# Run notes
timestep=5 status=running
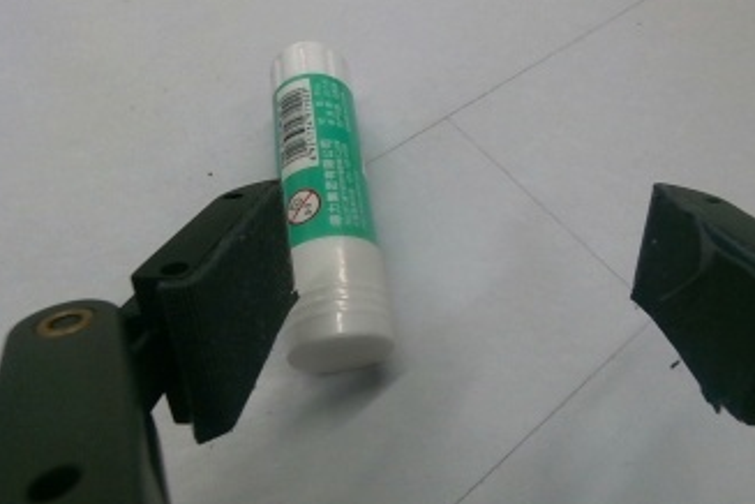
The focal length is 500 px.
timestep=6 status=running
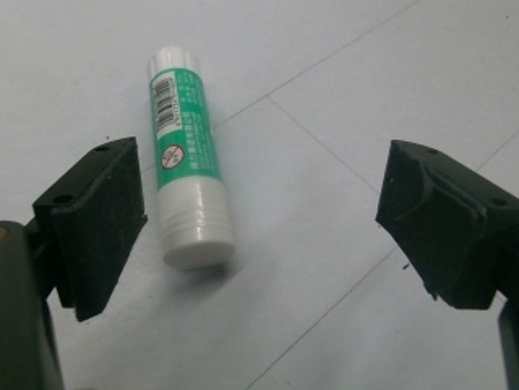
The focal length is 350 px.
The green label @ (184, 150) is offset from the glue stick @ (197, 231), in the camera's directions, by 0.7 centimeters to the left, 2.8 centimeters up and 1.5 centimeters forward.
